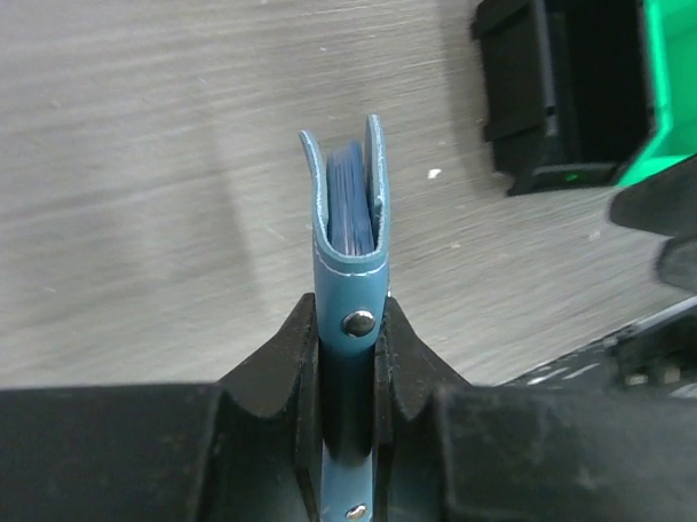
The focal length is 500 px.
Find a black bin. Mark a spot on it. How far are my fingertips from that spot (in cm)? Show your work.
Where the fingertips would meet: at (345, 310), depth ≈ 14.9 cm
Black bin: at (591, 49), depth ≈ 44.2 cm
Forward = object depth - fingertip depth = 44.2 - 14.9 = 29.3 cm
Right of the fingertips ≈ 21.7 cm
Down from the fingertips ≈ -19.9 cm
Total distance = √(forward² + right² + down²) = √(29.3² + 21.7² + (-19.9)²) = 41.5 cm
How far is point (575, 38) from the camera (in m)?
0.455
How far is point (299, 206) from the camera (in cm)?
36.8
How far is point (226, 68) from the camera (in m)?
0.351
